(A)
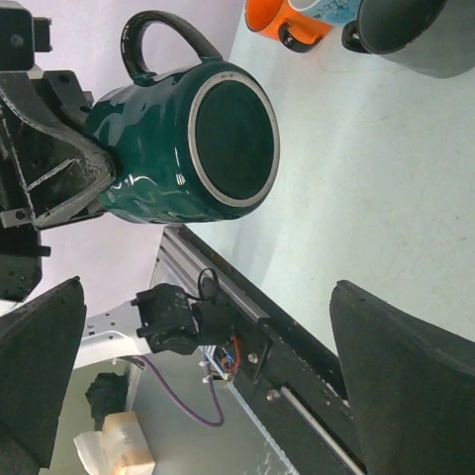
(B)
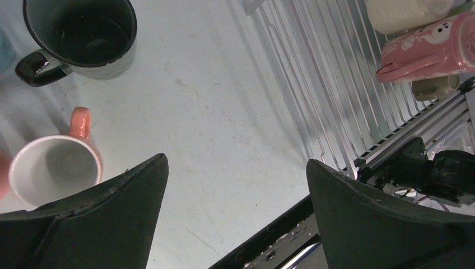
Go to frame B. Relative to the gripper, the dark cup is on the left.
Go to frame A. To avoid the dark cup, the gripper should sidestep left.
